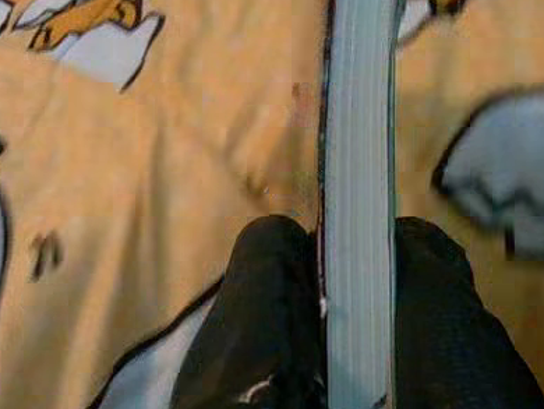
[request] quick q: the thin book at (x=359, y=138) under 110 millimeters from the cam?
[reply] Yes.
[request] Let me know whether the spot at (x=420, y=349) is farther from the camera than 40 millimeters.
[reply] Yes.
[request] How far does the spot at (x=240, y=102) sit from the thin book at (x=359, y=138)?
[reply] About 264 millimeters.
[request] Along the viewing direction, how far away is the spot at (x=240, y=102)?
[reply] About 329 millimeters.
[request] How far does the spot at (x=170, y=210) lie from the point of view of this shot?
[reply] About 285 millimeters.
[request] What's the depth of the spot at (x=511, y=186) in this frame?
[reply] About 280 millimeters.
